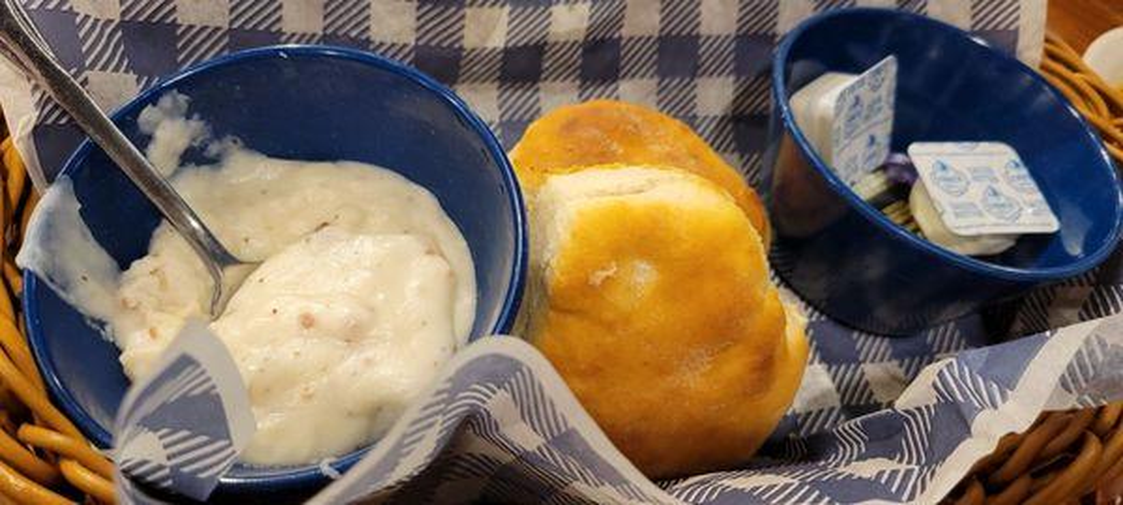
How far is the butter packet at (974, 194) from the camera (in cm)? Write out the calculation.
Endpoints: (909, 146), (1058, 229)
Real size ≈ 4.4 cm
Size in the image = √((1058 − 909)² + (229 − 146)²) = 171 px
Focal length ≈ 1350 px
Depth = focal length × real size ÷ size in the image = 1350 × 4.4 ÷ 171 = 34.7 cm
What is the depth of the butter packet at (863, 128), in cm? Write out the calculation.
Endpoints: (892, 54), (849, 185)
Real size ≈ 3.6 cm
Size in the image = √((892 − 849)² + (185 − 54)²) = 138 px
Depth = focal length × real size ÷ size in the image = 1350 × 3.6 ÷ 138 = 35.2 cm
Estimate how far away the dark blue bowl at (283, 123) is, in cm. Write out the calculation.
Endpoints: (25, 280), (526, 280)
Real size ≈ 10.7 cm
Size in the image = 526 − 25 = 501 px
Depth = focal length × real size ÷ size in the image = 1350 × 10.7 ÷ 501 = 28.8 cm
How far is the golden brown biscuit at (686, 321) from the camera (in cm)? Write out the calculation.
Endpoints: (657, 166), (657, 478)
Real size ≈ 6.6 cm
Size in the image = 478 − 166 = 312 px
Depth = focal length × real size ÷ size in the image = 1350 × 6.6 ÷ 312 = 28.6 cm
